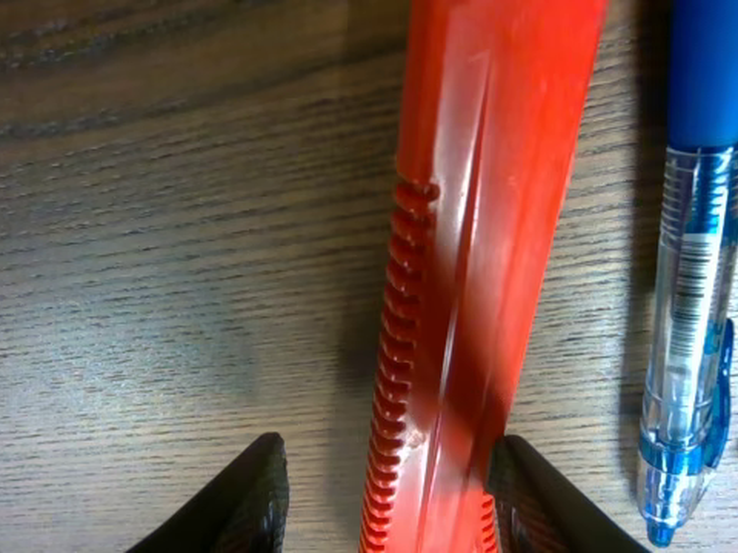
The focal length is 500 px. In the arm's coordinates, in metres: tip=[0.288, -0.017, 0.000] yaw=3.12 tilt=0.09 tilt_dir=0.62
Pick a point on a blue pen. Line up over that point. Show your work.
Blue pen: pixel (726, 29)
Spot straight below the gripper: (391, 457)
Offset right in the picture ~ 0.041 m
Offset up in the picture ~ 0.074 m
Picture right, in the arm's axes = (cos(yaw), sin(yaw)) = (cos(3.12), sin(3.12)) = (-1.000, 0.022)
Picture up, in the arm's axes = (-sin(yaw), cos(yaw)) = (-0.022, -1.000)
Move = offset right * picture right + offset up * picture up = 0.041 * (-1.000, 0.022) + 0.074 * (-0.022, -1.000) = (-0.043, -0.073) m
New position = tip + move = (0.288, -0.017) + (-0.043, -0.073) = (0.245, -0.090) m
Length of the move = sqrt((-0.043)**2 + (-0.073)**2) = 0.085 m
Already lined up (within 0.02 m)? 0.085 >= 0.02, so no
